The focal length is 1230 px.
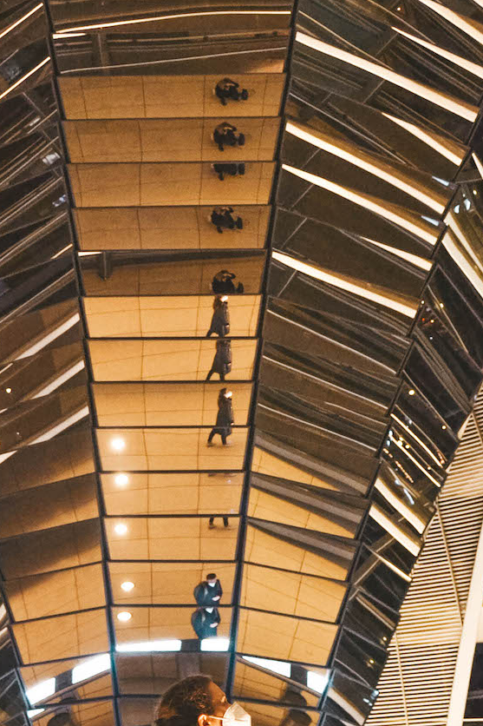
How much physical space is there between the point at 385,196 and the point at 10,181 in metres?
3.09

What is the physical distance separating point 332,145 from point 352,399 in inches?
98.1

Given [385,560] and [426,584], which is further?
[426,584]

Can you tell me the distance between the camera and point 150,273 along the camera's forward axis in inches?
421

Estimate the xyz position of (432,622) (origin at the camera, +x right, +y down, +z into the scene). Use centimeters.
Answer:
(275, 373, 1768)

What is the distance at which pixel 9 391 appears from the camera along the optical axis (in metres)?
11.2

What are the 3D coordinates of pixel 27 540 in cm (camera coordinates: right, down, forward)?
(-210, 174, 1195)

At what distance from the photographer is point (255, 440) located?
11525 millimetres

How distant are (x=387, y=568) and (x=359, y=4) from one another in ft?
19.3

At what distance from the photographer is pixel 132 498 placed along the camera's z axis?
11.8 m

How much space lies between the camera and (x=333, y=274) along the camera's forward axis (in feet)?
35.6

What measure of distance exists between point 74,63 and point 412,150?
280cm

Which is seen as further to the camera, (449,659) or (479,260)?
(449,659)

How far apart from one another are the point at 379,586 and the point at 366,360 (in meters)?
2.85

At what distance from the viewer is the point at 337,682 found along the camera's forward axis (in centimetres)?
1274

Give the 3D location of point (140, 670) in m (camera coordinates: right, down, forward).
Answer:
(-1.03, 3.12, 12.28)

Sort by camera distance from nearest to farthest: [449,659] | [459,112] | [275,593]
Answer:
[459,112]
[275,593]
[449,659]

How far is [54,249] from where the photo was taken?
34.3 feet

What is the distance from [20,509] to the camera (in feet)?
38.9

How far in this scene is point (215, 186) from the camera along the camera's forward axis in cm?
1032

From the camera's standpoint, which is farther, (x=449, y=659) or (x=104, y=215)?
(x=449, y=659)

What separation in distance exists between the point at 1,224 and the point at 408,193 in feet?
11.2

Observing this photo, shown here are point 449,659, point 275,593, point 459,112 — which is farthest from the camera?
point 449,659
